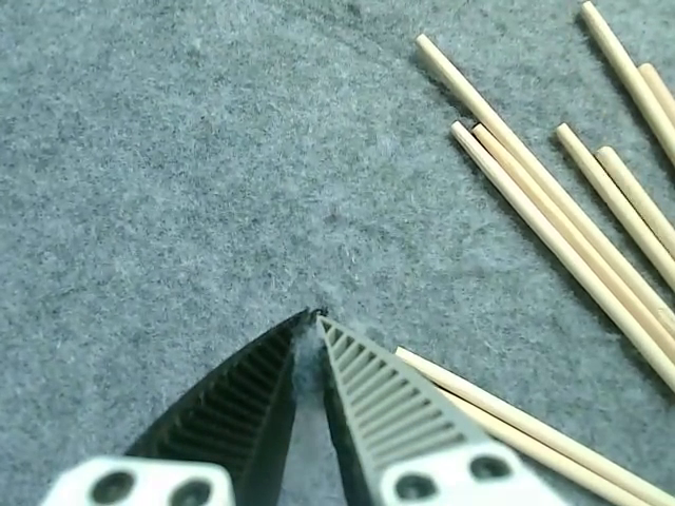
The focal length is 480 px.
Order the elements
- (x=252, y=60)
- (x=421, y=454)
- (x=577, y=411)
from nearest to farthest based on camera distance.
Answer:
(x=421, y=454)
(x=577, y=411)
(x=252, y=60)

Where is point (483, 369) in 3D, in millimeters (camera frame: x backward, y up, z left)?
(-161, -39, -49)

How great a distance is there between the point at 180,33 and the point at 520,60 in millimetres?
127

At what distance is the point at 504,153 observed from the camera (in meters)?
0.16

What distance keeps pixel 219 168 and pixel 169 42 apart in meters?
0.05

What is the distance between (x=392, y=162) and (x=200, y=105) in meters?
0.07

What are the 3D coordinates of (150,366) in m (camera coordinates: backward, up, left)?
(-0.166, -0.039, 0.065)

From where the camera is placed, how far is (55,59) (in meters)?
0.18

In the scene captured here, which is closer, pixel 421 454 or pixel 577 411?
pixel 421 454

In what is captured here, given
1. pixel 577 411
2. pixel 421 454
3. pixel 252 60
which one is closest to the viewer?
pixel 421 454

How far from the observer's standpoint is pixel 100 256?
17.3cm

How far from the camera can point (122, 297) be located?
170 millimetres

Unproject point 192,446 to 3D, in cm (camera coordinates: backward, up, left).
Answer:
(-8.3, -3.4, 2.5)

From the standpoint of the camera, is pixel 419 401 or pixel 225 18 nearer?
pixel 419 401

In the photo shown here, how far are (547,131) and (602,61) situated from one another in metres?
0.03

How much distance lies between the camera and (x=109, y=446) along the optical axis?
16.3cm

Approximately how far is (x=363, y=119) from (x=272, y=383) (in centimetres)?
10.6

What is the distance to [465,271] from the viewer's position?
6.49 inches

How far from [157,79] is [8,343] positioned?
0.11 meters

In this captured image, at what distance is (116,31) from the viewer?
18.5 centimetres

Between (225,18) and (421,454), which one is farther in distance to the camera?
(225,18)

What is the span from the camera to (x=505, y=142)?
165 mm

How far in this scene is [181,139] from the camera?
177mm
